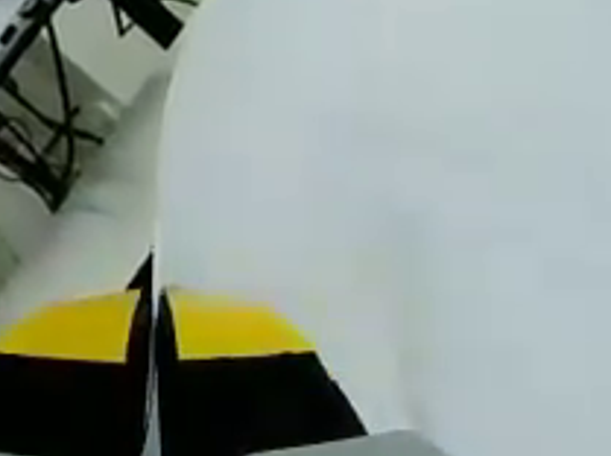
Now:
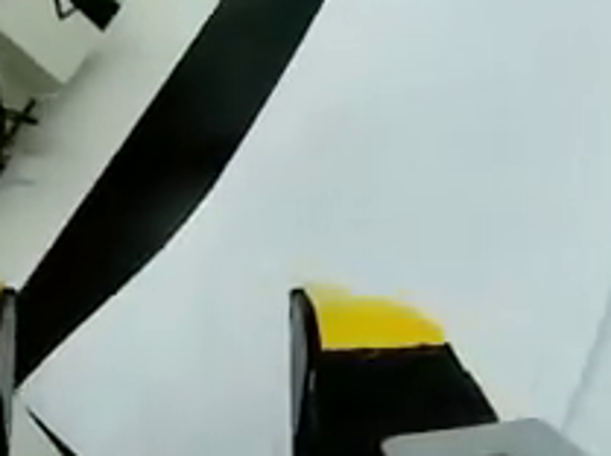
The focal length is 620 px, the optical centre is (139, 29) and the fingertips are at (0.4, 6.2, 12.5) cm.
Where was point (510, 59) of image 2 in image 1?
[610, 98]
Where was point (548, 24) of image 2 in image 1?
out of view
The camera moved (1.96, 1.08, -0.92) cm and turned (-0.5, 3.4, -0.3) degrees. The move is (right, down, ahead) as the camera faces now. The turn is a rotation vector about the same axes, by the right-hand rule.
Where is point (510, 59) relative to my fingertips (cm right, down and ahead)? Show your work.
In image 1: (610, 98)
Lens distortion: too large to triangulate
Depth ≈ 18.2 cm
Right of the camera ≈ 12.5 cm
Down from the camera ≈ 1.0 cm
From the fingertips = (right, down, depth) − fingertips = (12.5, 1.0, 18.2) − (0.4, 6.2, 12.5) = (12.1, -5.2, 5.7) cm
Between the fingers? no
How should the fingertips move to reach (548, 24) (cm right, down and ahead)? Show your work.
In image 1: out of view, so can't triangulate
Depth ≈ 17.6 cm
Right of the camera ≈ 13.8 cm
Down from the camera ≈ -0.1 cm
From the fingertips = (right, down, depth) − fingertips = (13.8, -0.1, 17.6) − (0.4, 6.2, 12.5) = (13.4, -6.3, 5.1) cm
Between the fingers? no
